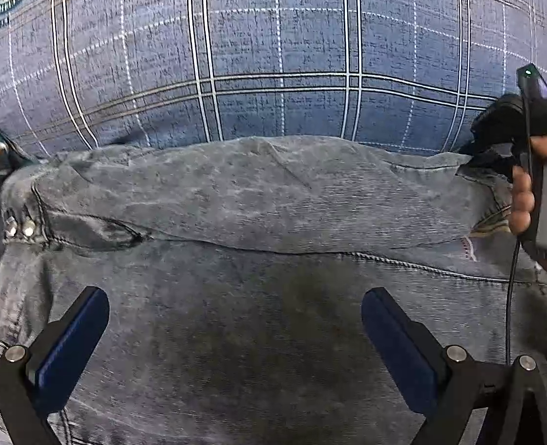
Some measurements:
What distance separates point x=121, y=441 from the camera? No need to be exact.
About 5 inches.
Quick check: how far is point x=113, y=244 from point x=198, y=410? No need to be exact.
About 6 inches.
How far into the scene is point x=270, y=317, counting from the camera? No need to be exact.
About 8 inches.
